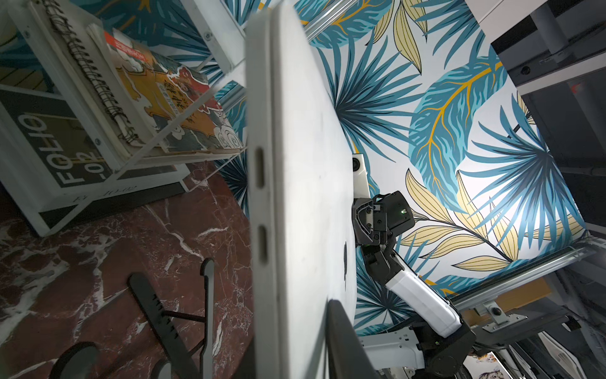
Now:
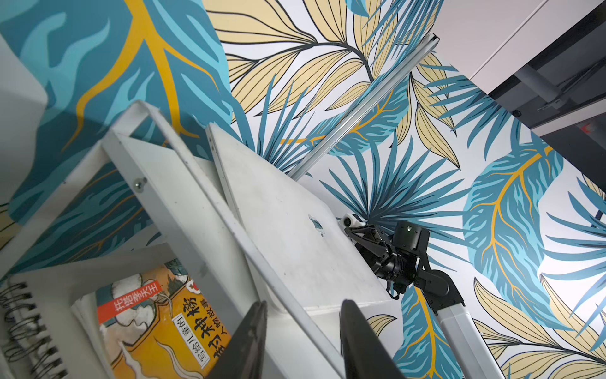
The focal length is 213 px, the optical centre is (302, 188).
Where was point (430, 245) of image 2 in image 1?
[379, 139]
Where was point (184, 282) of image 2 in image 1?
[165, 72]
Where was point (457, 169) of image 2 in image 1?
[419, 73]
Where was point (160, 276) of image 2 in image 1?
[146, 54]
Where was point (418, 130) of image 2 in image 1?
[395, 31]
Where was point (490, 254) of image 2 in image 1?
[424, 151]
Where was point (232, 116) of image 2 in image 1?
out of view
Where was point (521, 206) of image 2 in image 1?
[461, 113]
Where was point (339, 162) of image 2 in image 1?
[317, 54]
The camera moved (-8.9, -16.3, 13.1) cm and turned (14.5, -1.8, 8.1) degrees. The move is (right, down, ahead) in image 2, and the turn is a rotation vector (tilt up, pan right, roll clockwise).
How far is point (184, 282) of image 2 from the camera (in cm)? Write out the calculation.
Match in image 1: (165, 72)
Lens distortion: small, but non-square pixels can throw off triangulation
Depth by eye ≈ 26.2 cm
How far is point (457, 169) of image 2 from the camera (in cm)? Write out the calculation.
Match in image 1: (419, 73)
Lens distortion: small, but non-square pixels can throw off triangulation
Depth by eye ≈ 61.1 cm
